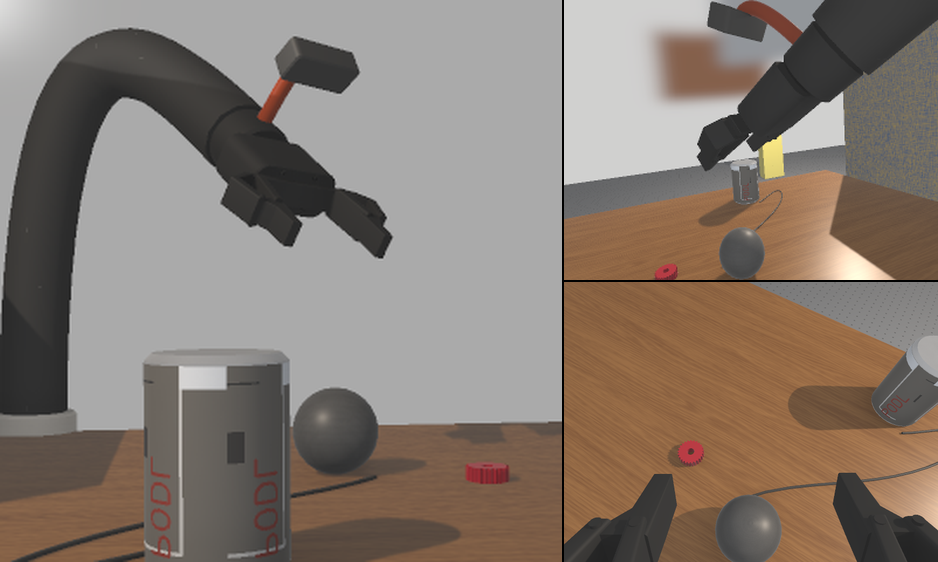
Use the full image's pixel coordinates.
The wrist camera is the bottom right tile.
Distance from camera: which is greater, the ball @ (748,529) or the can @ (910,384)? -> the can
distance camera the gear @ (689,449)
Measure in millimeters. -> 330 mm
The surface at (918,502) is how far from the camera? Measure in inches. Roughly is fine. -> 13 in
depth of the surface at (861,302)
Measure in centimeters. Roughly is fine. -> 174 cm
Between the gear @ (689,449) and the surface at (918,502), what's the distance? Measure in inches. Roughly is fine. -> 12 in
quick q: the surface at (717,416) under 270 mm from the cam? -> no
